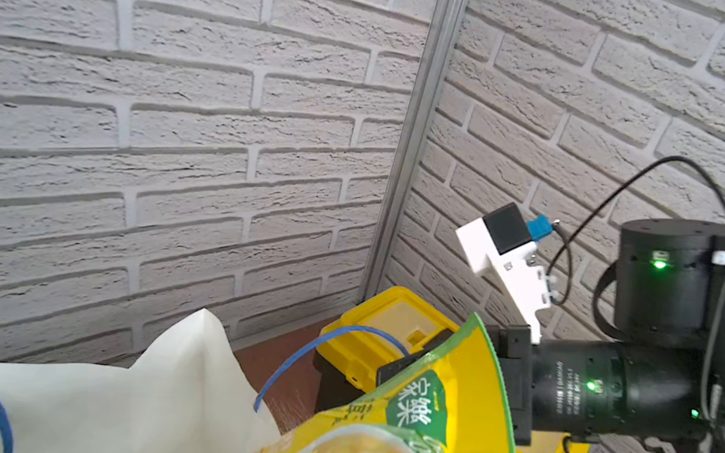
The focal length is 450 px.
Q1. Pick the farther one: the spot at x=677, y=45 or the spot at x=704, y=436. Tell me briefly.
A1. The spot at x=677, y=45 is deeper.

Q2. Straight-line distance, the spot at x=617, y=339 to the spot at x=134, y=216? Tell me briefly.
A2. Straight line: 54.6 cm.

Q3. How much more distant than the spot at x=617, y=339 is the spot at x=386, y=150? Tell me briefly.
A3. 52.4 cm, approximately.

Q4. Does the spot at x=682, y=209 lie farther from the camera than the spot at x=481, y=97? Reply YES or NO.
A4. NO

